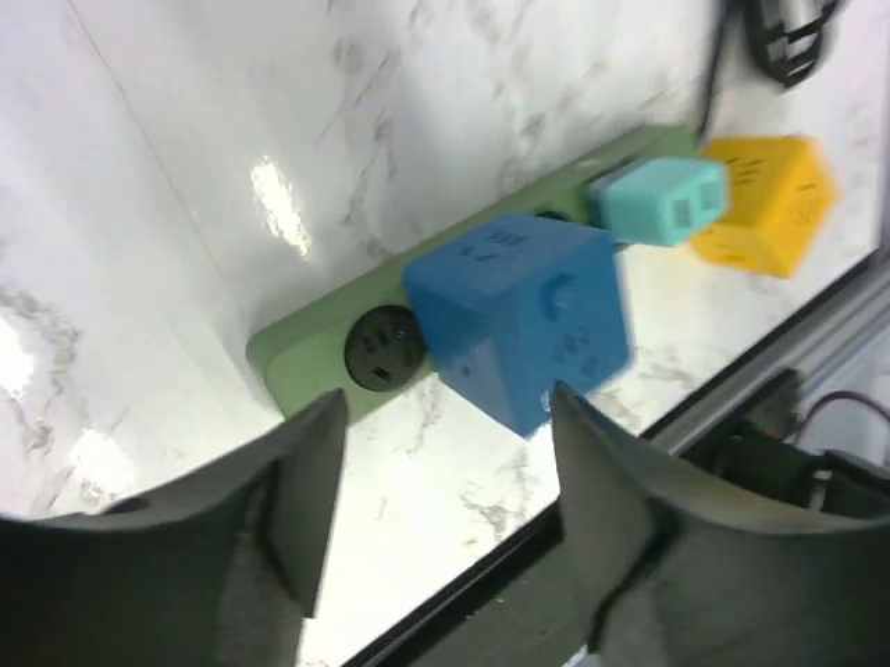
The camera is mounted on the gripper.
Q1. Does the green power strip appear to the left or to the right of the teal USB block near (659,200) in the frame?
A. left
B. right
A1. A. left

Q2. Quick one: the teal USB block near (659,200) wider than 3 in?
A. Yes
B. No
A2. B. No

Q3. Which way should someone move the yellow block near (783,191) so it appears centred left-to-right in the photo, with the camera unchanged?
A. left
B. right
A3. A. left

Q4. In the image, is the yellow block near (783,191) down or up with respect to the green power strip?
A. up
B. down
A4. A. up

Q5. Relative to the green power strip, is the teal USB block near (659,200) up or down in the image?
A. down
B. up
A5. B. up

